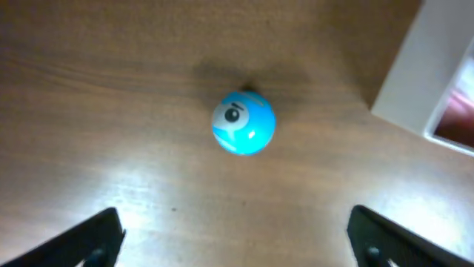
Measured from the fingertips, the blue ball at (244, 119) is 4.6in away.
